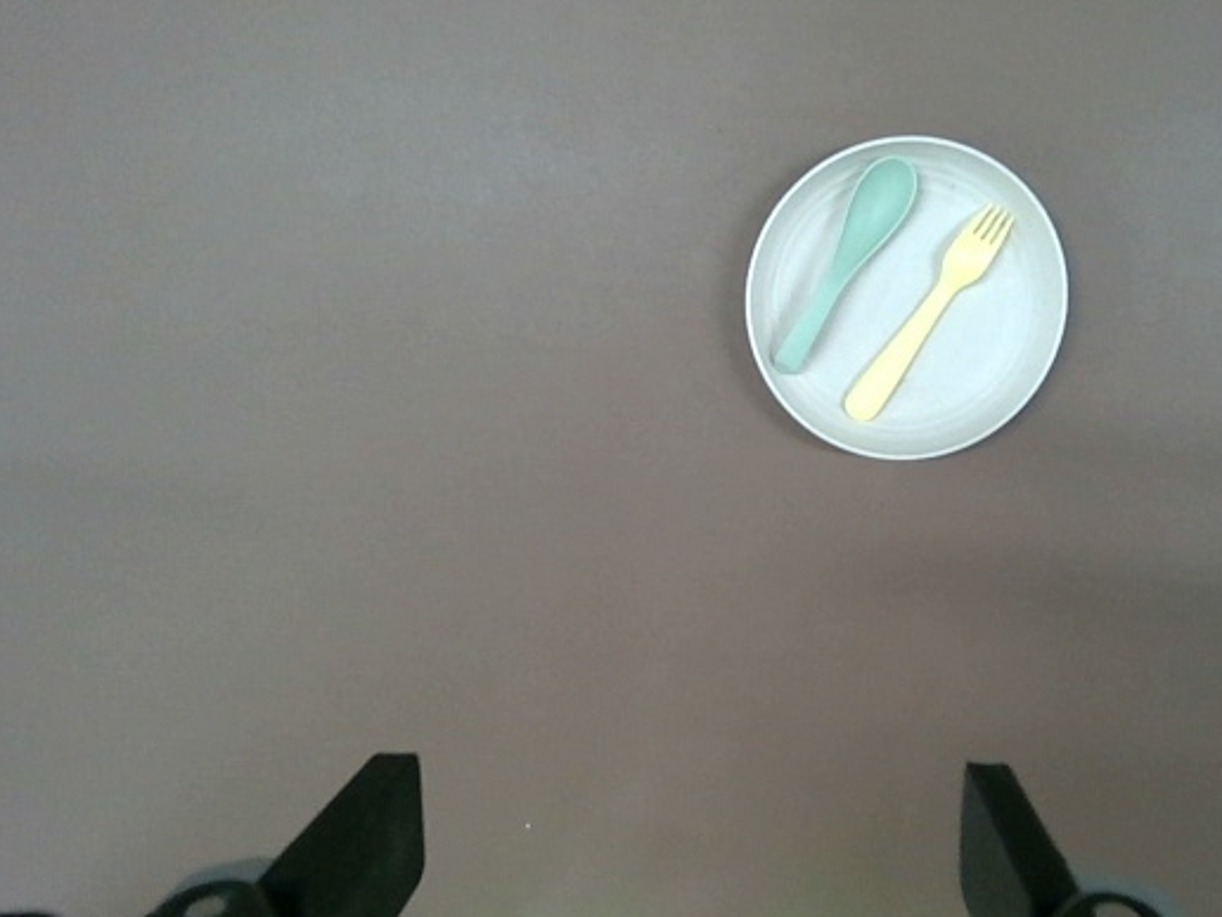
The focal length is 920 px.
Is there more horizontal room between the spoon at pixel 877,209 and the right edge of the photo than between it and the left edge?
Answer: No
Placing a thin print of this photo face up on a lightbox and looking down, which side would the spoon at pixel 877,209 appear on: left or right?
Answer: Right
